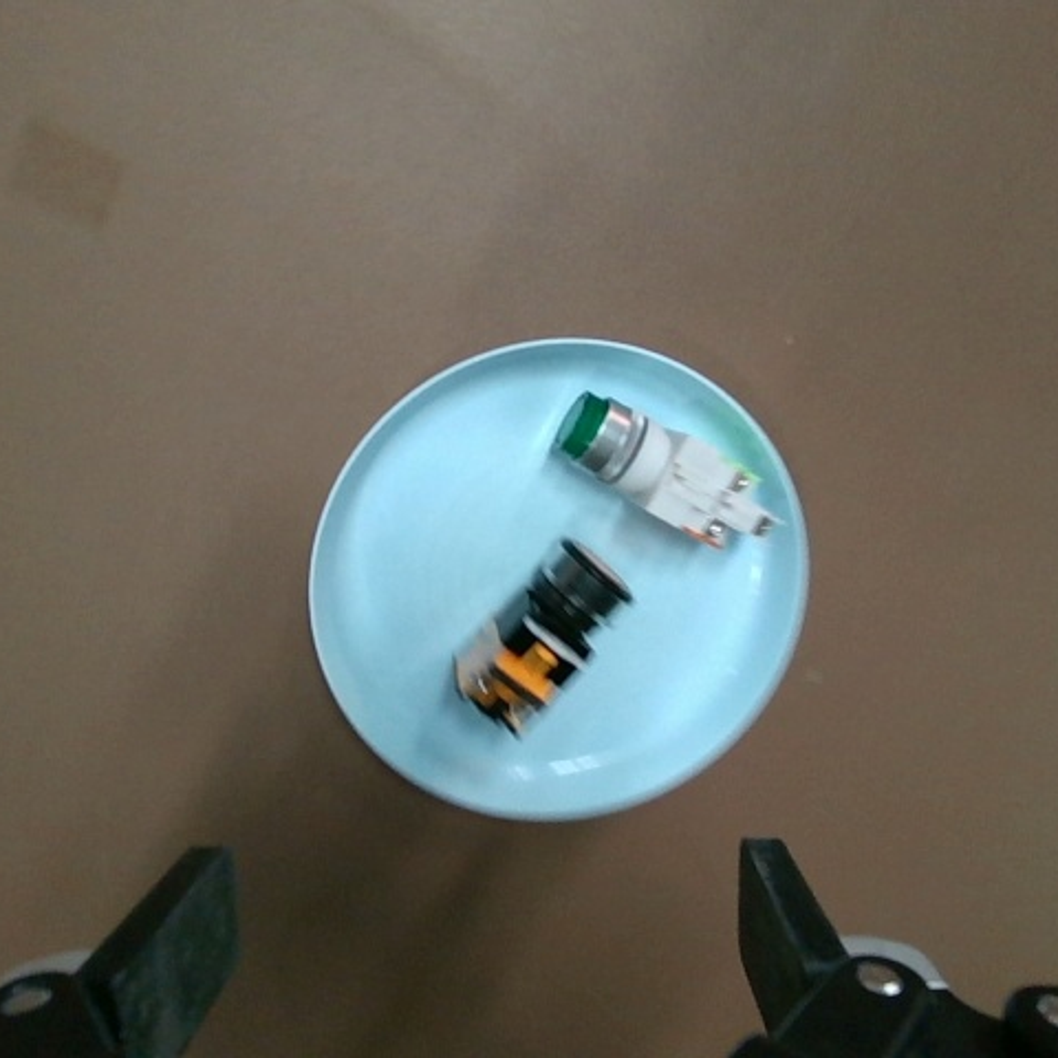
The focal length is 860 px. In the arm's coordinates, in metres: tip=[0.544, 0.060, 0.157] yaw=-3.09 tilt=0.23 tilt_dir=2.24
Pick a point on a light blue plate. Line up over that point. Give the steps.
Light blue plate: pixel (455, 497)
Where the gripper would land: (458, 584)
Gap right in the image ≈ 0.000 m
Gap up in the image ≈ 0.034 m
Image right, in the arm's axes = (cos(yaw), sin(yaw)) = (cos(-3.09), sin(-3.09)) = (-0.999, -0.052)
Image up, in the arm's axes = (-sin(yaw), cos(yaw)) = (0.052, -0.999)
Move = gap right · image right + gap up · image up = 0.000 · (-0.999, -0.052) + 0.034 · (0.052, -0.999) = (0.002, -0.034) m
Target = tip + move = (0.544, 0.060) + (0.002, -0.034) = (0.546, 0.026) m
Length of the move = √(0.002² + (-0.034)²) = 0.034 m
Lined up to begin with (within 0.02 m)? 0.034 ≥ 0.02, so no
